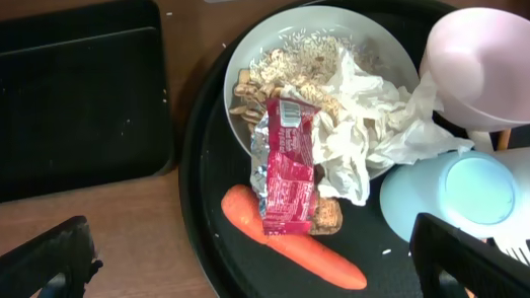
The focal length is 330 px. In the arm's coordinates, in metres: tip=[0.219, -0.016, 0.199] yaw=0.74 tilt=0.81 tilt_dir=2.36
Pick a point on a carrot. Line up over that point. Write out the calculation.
Carrot: at (294, 245)
Going straight down, the gripper lands at: (262, 236)
Offset right in the picture ≈ 0.026 m
Offset up in the picture ≈ -0.006 m
Picture right, in the arm's axes = (cos(yaw), sin(yaw)) = (cos(0.74), sin(0.74)) = (0.738, 0.674)
Picture up, in the arm's axes = (-sin(yaw), cos(yaw)) = (-0.674, 0.738)
Move = offset right × picture right + offset up × picture up = 0.026 × (0.738, 0.674) + (-0.006) × (-0.674, 0.738) = (0.023, 0.013) m
Target = tip + move = (0.219, -0.016) + (0.023, 0.013) = (0.242, -0.003) m
Length of the move = √(0.023² + 0.013²) = 0.026 m
Lined up already (within 0.02 m)? 0.026 ≥ 0.02, so no
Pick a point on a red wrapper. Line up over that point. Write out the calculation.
Red wrapper: at (286, 165)
Going straight down, the gripper lands at: (262, 236)
Offset right in the picture ≈ 0.018 m
Offset up in the picture ≈ 0.050 m
Picture right, in the arm's axes = (cos(yaw), sin(yaw)) = (cos(0.74), sin(0.74)) = (0.738, 0.674)
Picture up, in the arm's axes = (-sin(yaw), cos(yaw)) = (-0.674, 0.738)
Move = offset right × picture right + offset up × picture up = 0.018 × (0.738, 0.674) + 0.050 × (-0.674, 0.738) = (-0.020, 0.049) m
Target = tip + move = (0.219, -0.016) + (-0.020, 0.049) = (0.199, 0.033) m
Length of the move = √((-0.020)² + 0.049²) = 0.053 m
Lined up already (within 0.02 m)? 0.053 ≥ 0.02, so no
